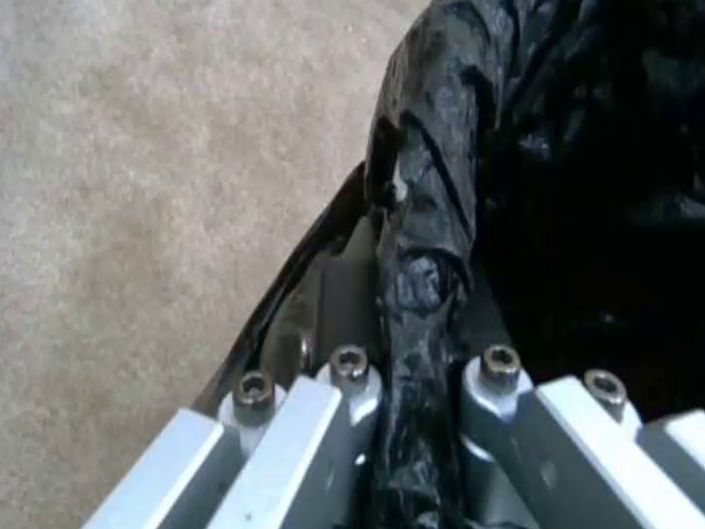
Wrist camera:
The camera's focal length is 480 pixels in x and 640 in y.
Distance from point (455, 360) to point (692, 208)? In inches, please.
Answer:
around 6.1 in
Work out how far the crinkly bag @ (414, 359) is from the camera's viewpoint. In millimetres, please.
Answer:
around 92 mm
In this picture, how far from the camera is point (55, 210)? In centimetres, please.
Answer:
around 42.6 cm
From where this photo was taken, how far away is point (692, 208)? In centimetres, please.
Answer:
around 19.1 cm
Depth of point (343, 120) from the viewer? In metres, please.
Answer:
around 0.714 m
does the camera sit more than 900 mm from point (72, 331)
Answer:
no
